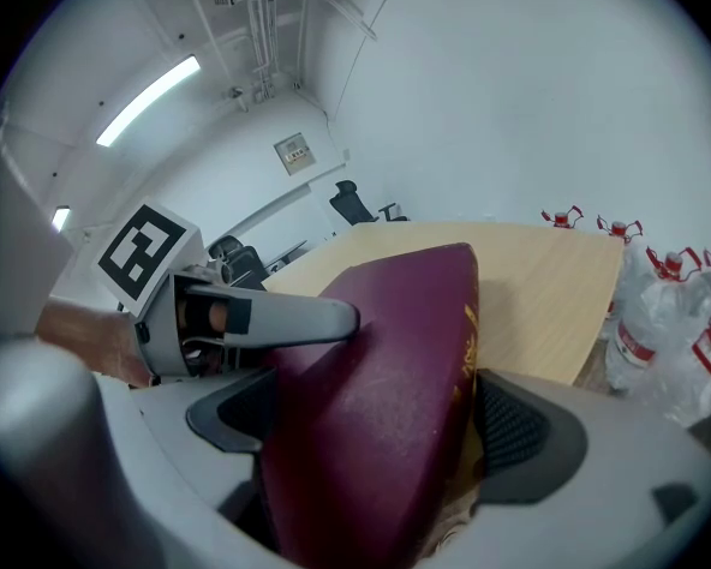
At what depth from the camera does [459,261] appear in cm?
12.1

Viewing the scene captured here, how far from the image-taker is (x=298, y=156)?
2320mm

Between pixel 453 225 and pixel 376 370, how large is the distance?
12.94 inches

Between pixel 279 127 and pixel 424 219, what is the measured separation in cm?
252.2

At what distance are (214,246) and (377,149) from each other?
1.878 meters

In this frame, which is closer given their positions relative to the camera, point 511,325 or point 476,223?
point 511,325

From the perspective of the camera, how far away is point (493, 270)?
15.7 centimetres

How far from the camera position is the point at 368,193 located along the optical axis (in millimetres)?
2574

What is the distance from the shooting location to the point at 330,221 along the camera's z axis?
110.21 inches

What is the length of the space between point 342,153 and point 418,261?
3.000 meters

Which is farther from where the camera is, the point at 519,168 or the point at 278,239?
the point at 278,239

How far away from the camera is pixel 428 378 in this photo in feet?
0.220

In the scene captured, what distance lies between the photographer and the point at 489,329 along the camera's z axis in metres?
0.111

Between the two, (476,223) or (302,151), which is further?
(302,151)

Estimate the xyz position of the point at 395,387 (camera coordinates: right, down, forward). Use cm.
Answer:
(1.7, 4.5, 7.1)

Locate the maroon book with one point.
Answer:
[376,418]

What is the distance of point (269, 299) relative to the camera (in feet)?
0.321

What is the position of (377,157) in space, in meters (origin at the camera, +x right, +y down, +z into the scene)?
(0.229, -1.436, 1.777)
